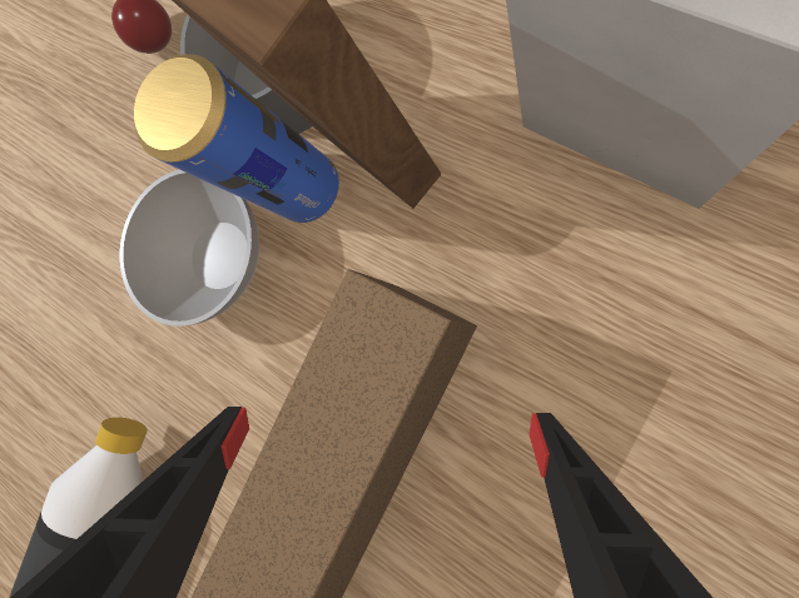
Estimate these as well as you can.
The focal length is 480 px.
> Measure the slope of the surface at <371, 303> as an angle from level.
0 deg
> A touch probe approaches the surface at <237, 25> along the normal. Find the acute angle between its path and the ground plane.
90 deg
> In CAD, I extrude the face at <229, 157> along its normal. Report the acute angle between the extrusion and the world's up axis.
90 deg
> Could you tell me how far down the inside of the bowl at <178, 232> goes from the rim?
3.9 centimeters
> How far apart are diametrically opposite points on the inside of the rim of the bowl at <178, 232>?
10.3 centimeters
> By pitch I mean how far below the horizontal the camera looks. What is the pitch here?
72 deg
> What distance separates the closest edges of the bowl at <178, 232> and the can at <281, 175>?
0.5 centimeters
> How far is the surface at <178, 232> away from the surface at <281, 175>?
13.7 centimeters
